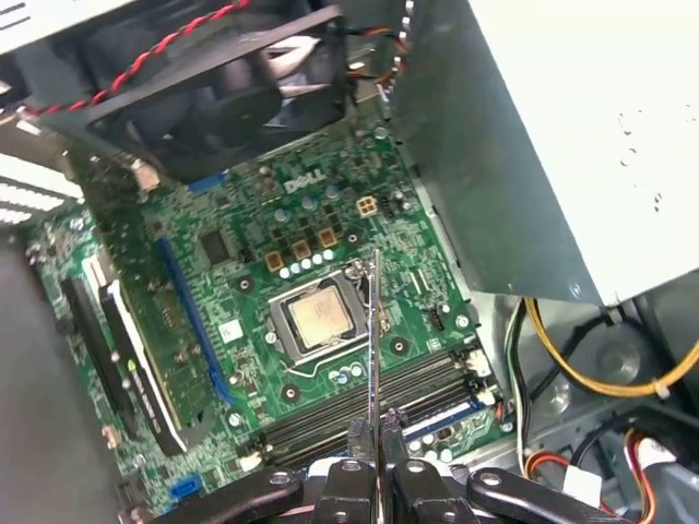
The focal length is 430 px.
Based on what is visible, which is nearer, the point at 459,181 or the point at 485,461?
the point at 459,181

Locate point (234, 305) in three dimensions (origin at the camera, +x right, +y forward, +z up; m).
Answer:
(-0.073, 0.278, -0.024)

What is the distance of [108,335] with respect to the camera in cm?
26.9

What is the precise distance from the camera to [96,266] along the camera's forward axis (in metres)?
0.266

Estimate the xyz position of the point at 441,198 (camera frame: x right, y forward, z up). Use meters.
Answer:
(0.057, 0.265, 0.043)

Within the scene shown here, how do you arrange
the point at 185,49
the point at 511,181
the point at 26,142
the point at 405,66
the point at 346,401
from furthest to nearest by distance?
the point at 346,401, the point at 405,66, the point at 26,142, the point at 511,181, the point at 185,49

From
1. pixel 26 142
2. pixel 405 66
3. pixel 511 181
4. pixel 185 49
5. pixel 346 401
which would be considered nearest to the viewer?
pixel 185 49

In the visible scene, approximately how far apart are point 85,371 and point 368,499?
25.3cm

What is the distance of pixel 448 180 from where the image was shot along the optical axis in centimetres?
23.8

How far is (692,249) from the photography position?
0.136 meters

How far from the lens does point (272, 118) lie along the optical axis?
19.6 cm

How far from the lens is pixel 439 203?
27.4 centimetres

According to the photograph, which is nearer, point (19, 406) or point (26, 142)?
point (26, 142)

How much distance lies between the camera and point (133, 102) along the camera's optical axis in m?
0.135

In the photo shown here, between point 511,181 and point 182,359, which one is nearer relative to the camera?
point 511,181

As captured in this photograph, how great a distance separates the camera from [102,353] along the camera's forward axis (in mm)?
267

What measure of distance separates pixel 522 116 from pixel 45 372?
287 millimetres

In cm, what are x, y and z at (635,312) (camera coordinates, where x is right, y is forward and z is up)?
(19.4, 29.0, -3.0)

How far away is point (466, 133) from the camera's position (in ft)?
0.610

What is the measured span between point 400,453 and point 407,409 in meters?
0.154

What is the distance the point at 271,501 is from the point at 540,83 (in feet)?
0.469

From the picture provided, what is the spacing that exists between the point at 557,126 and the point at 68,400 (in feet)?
0.977

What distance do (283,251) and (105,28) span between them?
164 mm
